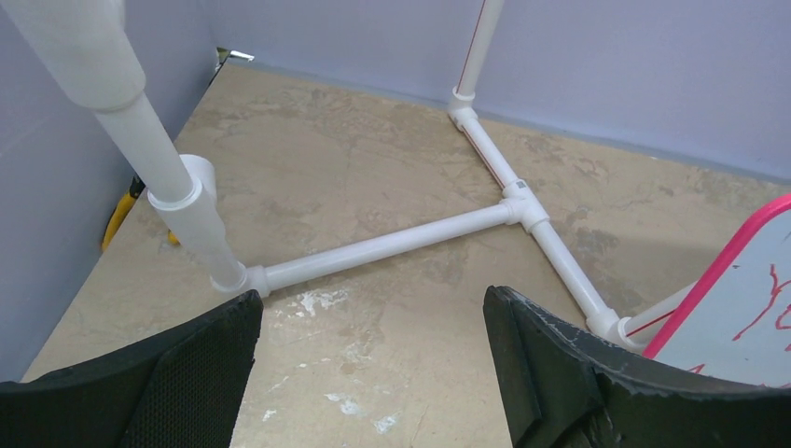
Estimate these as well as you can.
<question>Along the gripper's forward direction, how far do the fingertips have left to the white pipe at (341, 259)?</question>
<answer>0.182 m.</answer>
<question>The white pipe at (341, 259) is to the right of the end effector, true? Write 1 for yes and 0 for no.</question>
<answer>0</answer>
